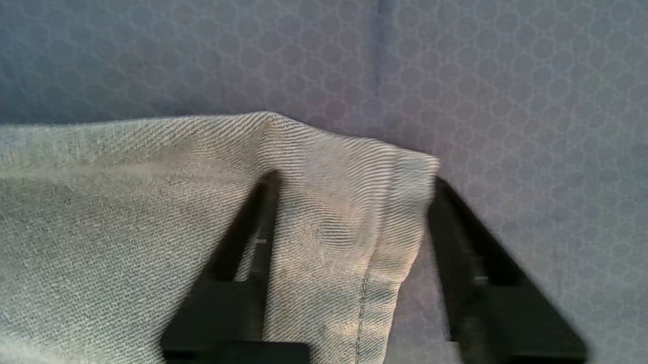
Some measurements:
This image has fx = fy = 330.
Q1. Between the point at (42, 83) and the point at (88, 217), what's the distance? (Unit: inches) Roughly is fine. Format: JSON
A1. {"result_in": 2}

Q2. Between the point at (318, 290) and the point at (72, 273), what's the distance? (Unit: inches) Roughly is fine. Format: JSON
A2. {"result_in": 3}

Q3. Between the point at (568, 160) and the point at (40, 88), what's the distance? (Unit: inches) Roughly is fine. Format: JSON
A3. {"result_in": 8}

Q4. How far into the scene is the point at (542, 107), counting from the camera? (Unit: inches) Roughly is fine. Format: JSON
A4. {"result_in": 5}

